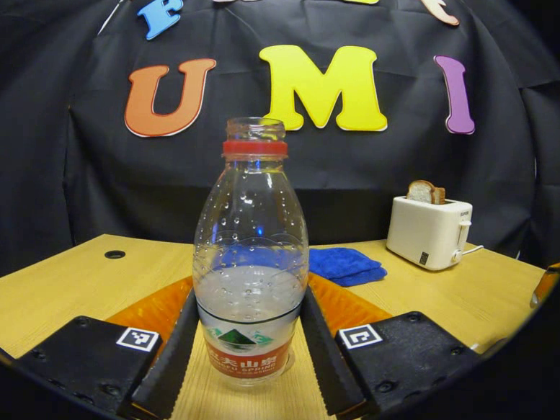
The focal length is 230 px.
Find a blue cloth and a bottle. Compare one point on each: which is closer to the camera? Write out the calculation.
Blue cloth: at (338, 264), depth: about 39.9 cm
Bottle: at (251, 235), depth: about 9.3 cm
Compare the depths: 9.3 < 39.9
Closer: bottle
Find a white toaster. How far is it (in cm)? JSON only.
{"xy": [428, 228], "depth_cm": 36.7}
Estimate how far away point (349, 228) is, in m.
0.572
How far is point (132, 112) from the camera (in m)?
0.607
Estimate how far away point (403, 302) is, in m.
0.270
